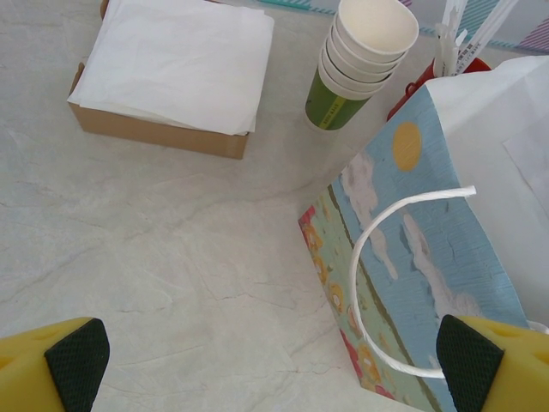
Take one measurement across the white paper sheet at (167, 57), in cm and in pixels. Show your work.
Actual size ≈ 20.7 cm
Endpoints: (95, 44), (263, 76)
Size in pixels = √((263 − 95)² + (76 − 44)²) = 171 px
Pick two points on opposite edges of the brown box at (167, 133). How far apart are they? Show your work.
Actual size ≈ 20.1 cm
Endpoints: (77, 117), (244, 147)
Size in pixels = √((244 − 77)² + (147 − 117)²) = 170 px
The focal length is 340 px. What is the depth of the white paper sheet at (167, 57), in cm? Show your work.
Depth = focal length × actual size ÷ size in pixels = 340 × 20.7 ÷ 171 = 41.2 cm
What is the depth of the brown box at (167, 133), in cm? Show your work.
Depth = focal length × actual size ÷ size in pixels = 340 × 20.1 ÷ 170 = 40.2 cm
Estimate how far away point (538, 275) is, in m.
0.253
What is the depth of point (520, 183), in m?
0.259
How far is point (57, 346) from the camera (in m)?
0.073
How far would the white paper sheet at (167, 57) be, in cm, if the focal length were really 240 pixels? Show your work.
Depth = focal length × actual size ÷ size in pixels = 240 × 20.7 ÷ 171 = 29.1 cm
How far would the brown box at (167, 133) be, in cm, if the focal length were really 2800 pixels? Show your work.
Depth = focal length × actual size ÷ size in pixels = 2800 × 20.1 ÷ 170 = 331.1 cm
